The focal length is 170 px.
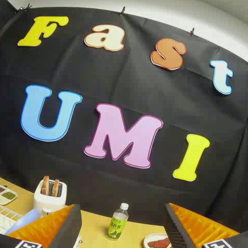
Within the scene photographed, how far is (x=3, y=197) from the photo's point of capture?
560mm

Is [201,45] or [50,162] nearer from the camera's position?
[50,162]

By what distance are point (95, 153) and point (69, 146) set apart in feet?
0.464

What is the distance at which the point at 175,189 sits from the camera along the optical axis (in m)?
0.838

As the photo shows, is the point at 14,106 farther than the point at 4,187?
Yes

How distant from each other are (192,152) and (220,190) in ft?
1.313

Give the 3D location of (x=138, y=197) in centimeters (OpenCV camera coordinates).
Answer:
(7.8, 44.6, 81.7)

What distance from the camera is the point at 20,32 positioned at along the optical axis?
84.1 cm

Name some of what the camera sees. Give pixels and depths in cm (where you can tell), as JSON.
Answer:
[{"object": "green drink bottle", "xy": [117, 221], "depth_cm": 50.6}, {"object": "divided tray", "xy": [0, 193], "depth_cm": 57.5}, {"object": "white toaster", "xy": [50, 195], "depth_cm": 54.5}, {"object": "pale blue plate", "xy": [24, 220]}]

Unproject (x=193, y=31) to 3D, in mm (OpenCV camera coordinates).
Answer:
(476, -759, 939)

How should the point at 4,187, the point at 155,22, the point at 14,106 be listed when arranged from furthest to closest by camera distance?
the point at 155,22, the point at 14,106, the point at 4,187

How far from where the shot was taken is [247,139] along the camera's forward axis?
897 mm

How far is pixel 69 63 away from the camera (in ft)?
2.777

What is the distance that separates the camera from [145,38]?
2.922ft

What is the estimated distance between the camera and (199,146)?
0.872 meters

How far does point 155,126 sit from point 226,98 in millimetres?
518

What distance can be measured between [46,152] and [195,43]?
117.1cm

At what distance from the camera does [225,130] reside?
2.927ft
